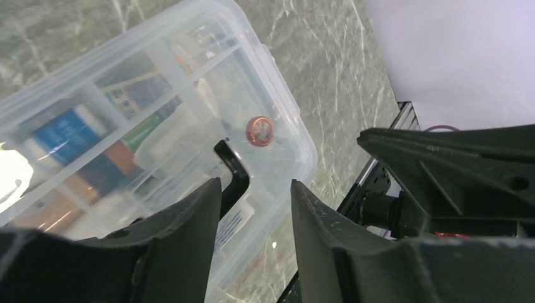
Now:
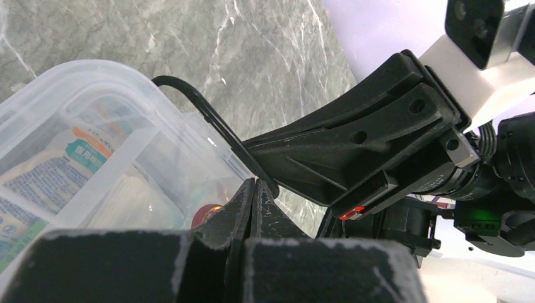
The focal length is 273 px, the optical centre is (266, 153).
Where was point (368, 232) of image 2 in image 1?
[383, 218]
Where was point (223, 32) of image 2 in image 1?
[278, 21]
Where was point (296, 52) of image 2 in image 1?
[337, 48]
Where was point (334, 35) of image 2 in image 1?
[374, 41]
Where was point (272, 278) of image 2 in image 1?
on the gripper
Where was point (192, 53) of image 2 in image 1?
hidden
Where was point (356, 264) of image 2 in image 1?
on the gripper
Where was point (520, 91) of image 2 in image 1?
moved
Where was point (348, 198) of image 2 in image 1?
moved
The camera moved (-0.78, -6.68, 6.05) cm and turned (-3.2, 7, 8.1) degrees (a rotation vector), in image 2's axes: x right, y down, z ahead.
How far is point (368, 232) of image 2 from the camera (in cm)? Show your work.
In image 1: (383, 218)
Lens distortion: small
With the camera's turn undone = (383, 218) rotated by (3.2, -7, -8.1) degrees = (351, 186)
Disparity in y = 186 - 232 = -46 px
Pixels from centre = 186 - 153 = 33 px
Depth = (focal length * move down - pixels from centre * move ahead) / disparity = (273 * (-6.68) - 33 * 6.05) / (-46) = (-1823.64 - 199.65) / (-46) = -2023.29 / (-46) = 44.0 cm
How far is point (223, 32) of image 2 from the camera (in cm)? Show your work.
In image 1: (278, 21)
Lens distortion: small
With the camera's turn undone = (278, 21) rotated by (3.2, -7, -8.1) degrees = (224, 3)
Disparity in y = 3 - 32 = -29 px
Pixels from centre = 3 - 153 = -150 px
Depth = (focal length * move down - pixels from centre * move ahead) / disparity = (273 * (-6.68) - (-150) * 6.05) / (-29) = (-1823.64 - (-907.5)) / (-29) = -916.14 / (-29) = 31.6 cm
